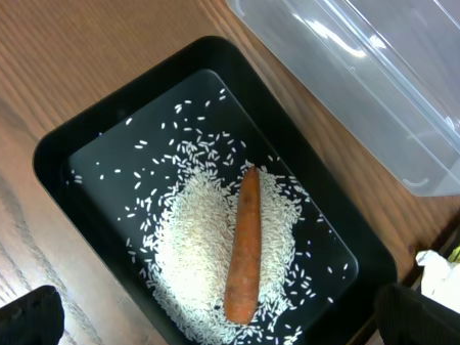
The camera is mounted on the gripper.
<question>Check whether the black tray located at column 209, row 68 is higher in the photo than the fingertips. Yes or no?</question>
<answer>Yes</answer>
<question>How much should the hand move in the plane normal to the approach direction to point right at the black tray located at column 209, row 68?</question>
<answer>Left 0.3 in and up 1.4 in</answer>
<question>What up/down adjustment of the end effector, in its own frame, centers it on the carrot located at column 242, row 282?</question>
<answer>Down 4.4 in</answer>
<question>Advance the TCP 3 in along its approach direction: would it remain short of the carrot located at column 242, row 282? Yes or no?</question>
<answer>Yes</answer>
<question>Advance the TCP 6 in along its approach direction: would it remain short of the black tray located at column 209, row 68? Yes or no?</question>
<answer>Yes</answer>
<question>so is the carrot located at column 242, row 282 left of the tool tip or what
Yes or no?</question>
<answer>No</answer>
